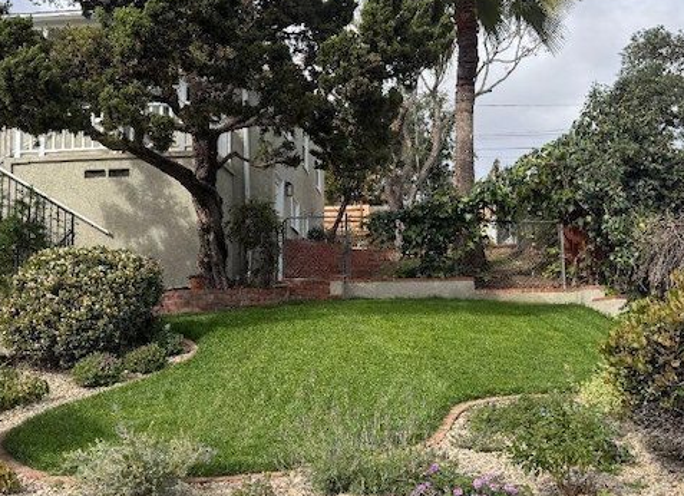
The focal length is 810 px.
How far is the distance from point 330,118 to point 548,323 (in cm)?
435

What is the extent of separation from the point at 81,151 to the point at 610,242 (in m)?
9.47

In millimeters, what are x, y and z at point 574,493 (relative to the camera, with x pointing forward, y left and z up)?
(5632, -1583, -1676)

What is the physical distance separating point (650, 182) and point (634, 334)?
312 inches

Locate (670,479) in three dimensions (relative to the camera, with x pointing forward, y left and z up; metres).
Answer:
(6.06, -2.40, -1.69)

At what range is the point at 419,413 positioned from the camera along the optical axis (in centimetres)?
723

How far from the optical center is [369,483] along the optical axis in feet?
18.1

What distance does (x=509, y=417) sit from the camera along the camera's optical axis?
694 cm

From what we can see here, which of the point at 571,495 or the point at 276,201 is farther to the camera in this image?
the point at 276,201

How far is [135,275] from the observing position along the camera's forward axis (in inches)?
388

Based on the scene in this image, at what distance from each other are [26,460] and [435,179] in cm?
3137

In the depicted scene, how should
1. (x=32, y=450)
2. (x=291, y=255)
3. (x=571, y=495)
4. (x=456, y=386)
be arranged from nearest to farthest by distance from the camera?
(x=571, y=495), (x=32, y=450), (x=456, y=386), (x=291, y=255)

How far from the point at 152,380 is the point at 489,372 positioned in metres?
3.62

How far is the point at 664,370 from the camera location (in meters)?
5.78

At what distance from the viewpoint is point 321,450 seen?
18.7 ft

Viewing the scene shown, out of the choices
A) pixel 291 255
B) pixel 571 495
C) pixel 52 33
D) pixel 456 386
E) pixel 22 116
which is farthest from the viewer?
pixel 291 255

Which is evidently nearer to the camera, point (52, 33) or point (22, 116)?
point (22, 116)

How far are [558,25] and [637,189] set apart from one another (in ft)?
13.6

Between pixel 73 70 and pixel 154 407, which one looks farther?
pixel 73 70

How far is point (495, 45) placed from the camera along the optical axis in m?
18.4

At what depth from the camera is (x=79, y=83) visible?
10744 mm

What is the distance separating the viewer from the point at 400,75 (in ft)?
39.1

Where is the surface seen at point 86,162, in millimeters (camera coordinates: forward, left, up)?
(14489, 4655, 1555)
